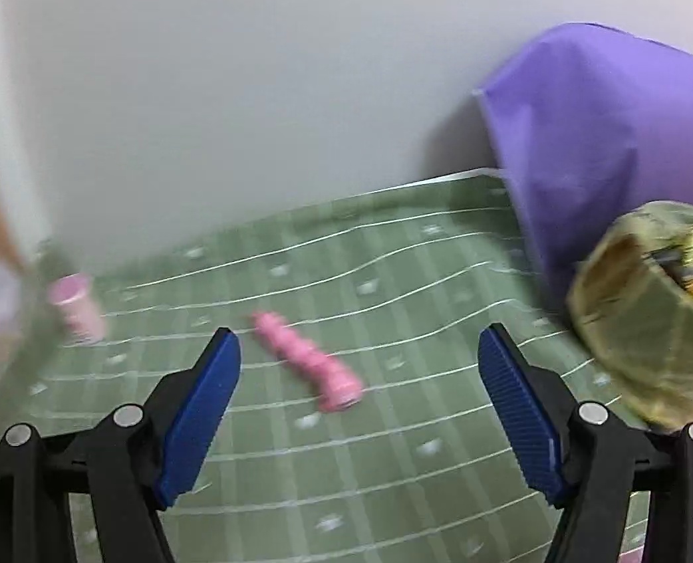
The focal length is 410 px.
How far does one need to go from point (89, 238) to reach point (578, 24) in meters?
0.663

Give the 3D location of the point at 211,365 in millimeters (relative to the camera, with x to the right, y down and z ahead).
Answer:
(-33, 21, 96)

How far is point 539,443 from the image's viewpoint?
0.241 feet

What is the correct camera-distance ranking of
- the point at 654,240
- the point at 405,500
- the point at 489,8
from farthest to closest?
the point at 489,8, the point at 654,240, the point at 405,500

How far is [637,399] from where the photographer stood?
30.4 centimetres

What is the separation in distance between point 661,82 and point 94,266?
77.8 centimetres

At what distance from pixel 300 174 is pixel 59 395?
363 millimetres

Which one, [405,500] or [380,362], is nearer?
[405,500]

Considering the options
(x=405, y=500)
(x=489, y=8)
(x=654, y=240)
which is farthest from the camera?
(x=489, y=8)

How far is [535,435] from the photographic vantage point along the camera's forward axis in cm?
7.6

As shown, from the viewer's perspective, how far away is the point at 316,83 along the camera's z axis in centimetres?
38.8

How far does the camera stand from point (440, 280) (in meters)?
0.421

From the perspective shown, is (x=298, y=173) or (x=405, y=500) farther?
(x=298, y=173)

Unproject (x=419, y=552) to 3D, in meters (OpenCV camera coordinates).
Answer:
(0.050, 0.198, 0.245)

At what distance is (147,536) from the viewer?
0.158ft

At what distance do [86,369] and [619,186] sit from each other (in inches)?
24.79

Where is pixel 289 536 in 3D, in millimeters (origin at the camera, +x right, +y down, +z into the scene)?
(-43, 189, 257)

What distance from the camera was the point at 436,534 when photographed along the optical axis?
25.6 centimetres

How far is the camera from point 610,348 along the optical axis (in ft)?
1.070

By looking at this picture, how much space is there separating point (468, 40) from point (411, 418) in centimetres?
39.9

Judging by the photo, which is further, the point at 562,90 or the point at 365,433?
the point at 562,90

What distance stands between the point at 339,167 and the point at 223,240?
0.525 feet

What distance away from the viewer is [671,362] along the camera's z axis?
0.887 ft
